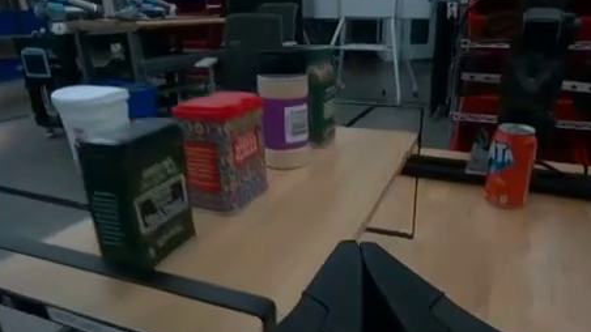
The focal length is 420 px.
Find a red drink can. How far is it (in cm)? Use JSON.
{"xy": [511, 160], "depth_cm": 63.8}
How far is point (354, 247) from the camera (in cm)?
10.2
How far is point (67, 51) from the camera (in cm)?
348.0
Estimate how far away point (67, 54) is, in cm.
348.5
